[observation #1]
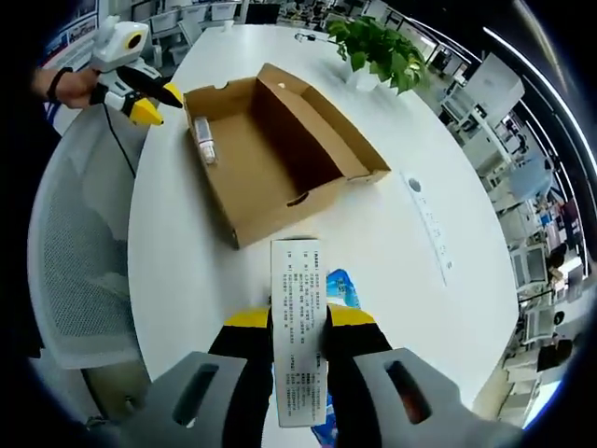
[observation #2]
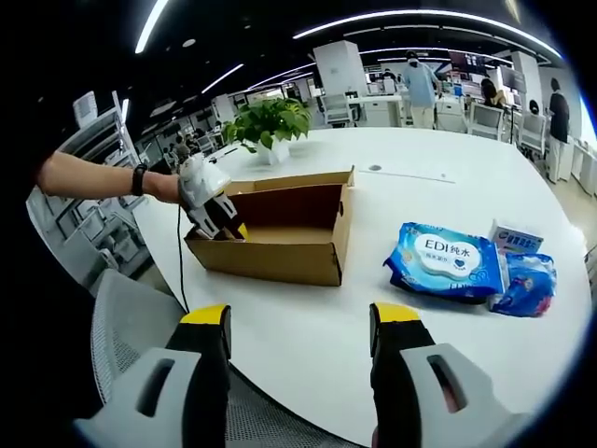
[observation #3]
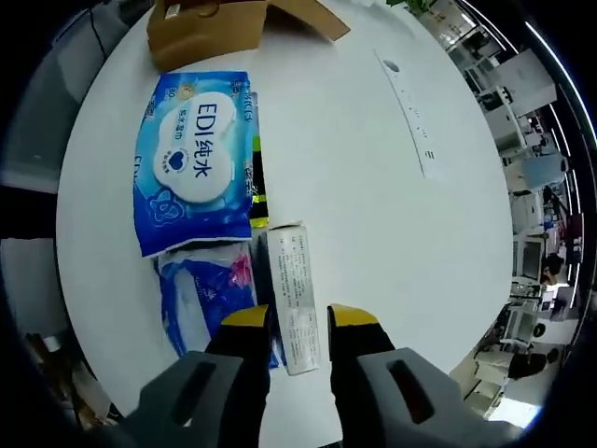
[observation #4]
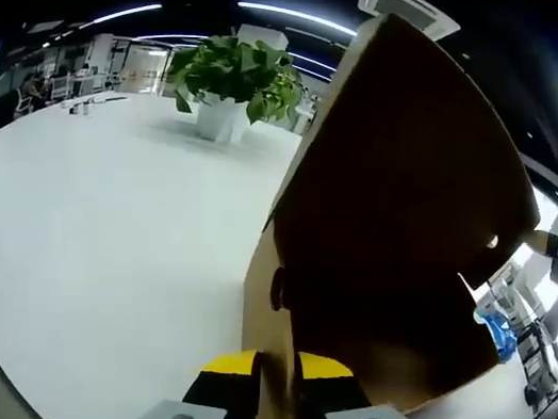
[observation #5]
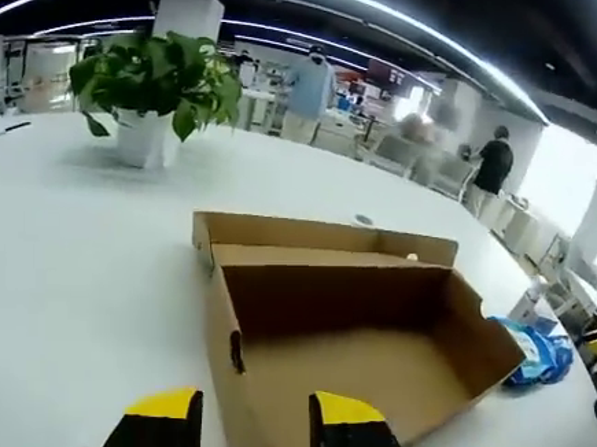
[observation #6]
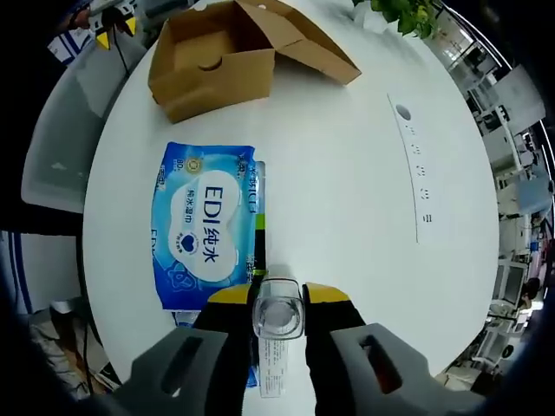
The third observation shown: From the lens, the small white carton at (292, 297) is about 13 centimeters away.
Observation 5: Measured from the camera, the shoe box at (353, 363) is 27 centimeters away.
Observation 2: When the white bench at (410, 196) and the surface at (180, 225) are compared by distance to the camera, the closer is the white bench at (410, 196).
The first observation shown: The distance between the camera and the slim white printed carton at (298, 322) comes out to 9 centimeters.
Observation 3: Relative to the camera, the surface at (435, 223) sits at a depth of 25 centimeters.
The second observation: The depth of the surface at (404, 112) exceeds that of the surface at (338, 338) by 215 centimeters.
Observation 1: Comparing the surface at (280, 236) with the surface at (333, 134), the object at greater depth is the surface at (333, 134).
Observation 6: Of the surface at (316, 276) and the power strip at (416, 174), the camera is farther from the power strip at (416, 174).
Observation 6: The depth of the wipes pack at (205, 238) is 17 centimeters.
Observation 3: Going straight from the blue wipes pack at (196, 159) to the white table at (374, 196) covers 20 centimeters.
